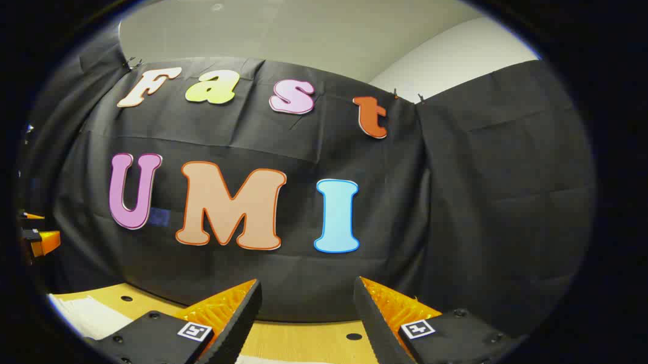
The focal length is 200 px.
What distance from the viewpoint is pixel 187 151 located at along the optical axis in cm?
55.2

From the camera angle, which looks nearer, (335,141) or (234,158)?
(234,158)

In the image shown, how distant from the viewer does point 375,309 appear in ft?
0.298

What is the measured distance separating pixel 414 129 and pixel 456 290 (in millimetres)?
1032

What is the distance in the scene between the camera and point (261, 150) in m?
0.665

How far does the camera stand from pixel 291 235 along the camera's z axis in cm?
65.4

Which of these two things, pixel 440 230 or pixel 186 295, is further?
pixel 440 230

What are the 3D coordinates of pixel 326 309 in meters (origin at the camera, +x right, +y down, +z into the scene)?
(0.022, 0.555, 0.604)

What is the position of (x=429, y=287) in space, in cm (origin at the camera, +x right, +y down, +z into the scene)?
(55.8, 58.8, 74.4)

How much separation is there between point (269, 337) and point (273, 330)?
0.054 meters

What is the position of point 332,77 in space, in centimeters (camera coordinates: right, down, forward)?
(5.8, -62.4, 89.2)

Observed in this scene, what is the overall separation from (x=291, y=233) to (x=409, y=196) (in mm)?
573

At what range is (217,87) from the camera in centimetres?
65.1

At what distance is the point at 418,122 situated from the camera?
1115 millimetres

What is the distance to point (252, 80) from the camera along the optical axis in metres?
0.730

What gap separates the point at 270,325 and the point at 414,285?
0.700 metres

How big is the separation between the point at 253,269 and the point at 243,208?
24.7cm

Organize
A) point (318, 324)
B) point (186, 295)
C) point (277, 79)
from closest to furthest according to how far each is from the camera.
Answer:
point (186, 295)
point (318, 324)
point (277, 79)

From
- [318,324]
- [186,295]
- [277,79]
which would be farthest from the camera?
[277,79]

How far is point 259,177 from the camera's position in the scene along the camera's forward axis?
25.49 inches

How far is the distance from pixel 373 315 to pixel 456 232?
922 mm

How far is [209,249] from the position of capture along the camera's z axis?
1.754ft

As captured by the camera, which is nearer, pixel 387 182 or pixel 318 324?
pixel 318 324
